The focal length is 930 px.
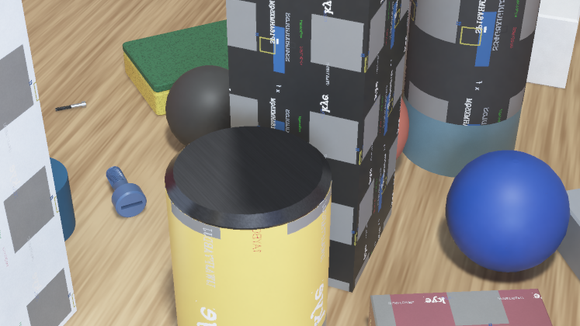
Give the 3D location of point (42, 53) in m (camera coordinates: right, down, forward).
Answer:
(-0.190, -0.084, 0.715)

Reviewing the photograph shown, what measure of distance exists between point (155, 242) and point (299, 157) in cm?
15.3

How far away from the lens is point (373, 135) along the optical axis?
46.6 centimetres

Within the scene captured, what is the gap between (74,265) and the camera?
52.0cm

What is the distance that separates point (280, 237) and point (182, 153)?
0.211 feet

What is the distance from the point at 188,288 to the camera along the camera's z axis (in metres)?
0.42

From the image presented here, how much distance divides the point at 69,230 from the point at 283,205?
196 mm

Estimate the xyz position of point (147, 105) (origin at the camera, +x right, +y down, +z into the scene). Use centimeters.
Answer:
(-10.1, -4.0, 65.5)

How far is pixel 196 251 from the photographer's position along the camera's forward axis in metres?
0.40

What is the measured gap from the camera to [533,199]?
0.48 metres

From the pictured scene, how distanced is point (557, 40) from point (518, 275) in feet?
0.71

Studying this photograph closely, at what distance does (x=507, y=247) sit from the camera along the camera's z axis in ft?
1.58

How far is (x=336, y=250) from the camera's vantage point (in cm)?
48.9

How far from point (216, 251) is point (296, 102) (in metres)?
0.09

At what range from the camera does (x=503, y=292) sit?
46.6 cm

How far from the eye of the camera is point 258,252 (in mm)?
390

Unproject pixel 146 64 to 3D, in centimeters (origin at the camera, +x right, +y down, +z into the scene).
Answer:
(-10.1, -7.0, 65.2)
